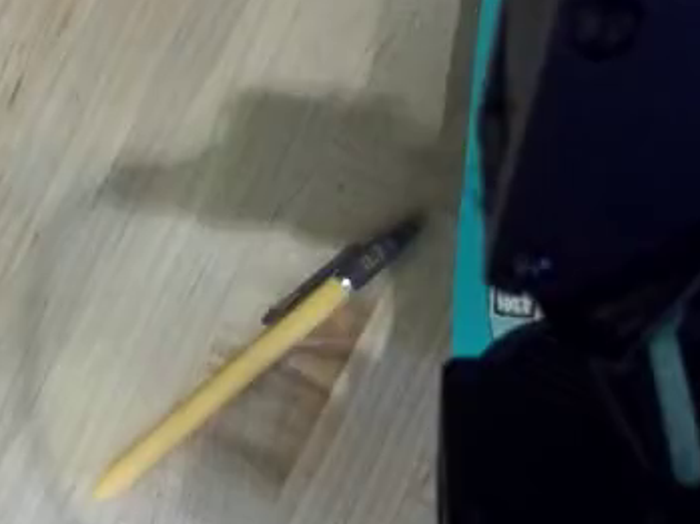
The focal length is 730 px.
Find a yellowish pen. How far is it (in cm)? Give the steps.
Pixel: (319, 298)
Opposite edges: (94, 490), (408, 221)
Span in pixels = √((408 - 94)² + (490 - 221)²) = 413 px
Physical span ≈ 14.5 cm
Depth = focal length · physical span / span in pixels = 730 · 14.5 / 413 = 25.6 cm
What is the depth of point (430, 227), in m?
0.268
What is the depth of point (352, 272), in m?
0.257
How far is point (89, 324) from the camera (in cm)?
25.9
